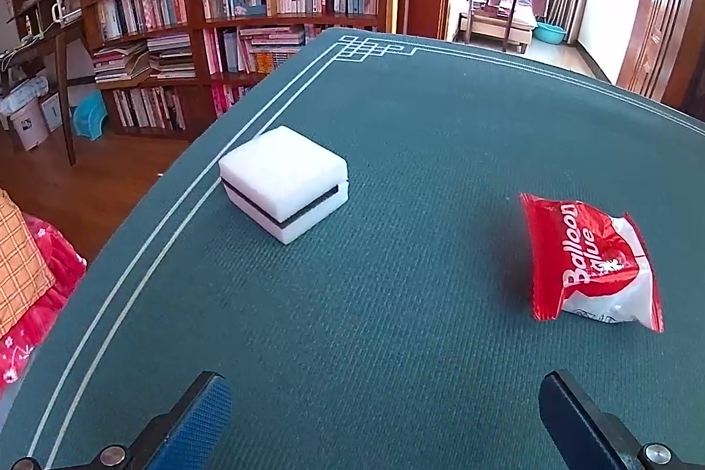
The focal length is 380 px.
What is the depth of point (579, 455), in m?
0.079
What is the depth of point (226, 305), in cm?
15.4
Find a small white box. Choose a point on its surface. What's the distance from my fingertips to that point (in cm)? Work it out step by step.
Where the fingertips would meet: at (387, 363), depth: about 13.1 cm
Small white box: at (284, 180), depth: about 16.4 cm
Ahead = object depth - fingertip depth = 16.4 - 13.1 = 3.3 cm
Right of the fingertips: about -4.6 cm
Down from the fingertips: about -7.3 cm
Distance = sqrt(ahead^2 + right^2 + down^2) = sqrt(3.3^2 + (-4.6)^2 + (-7.3)^2) = 9.2 cm
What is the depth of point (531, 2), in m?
1.957
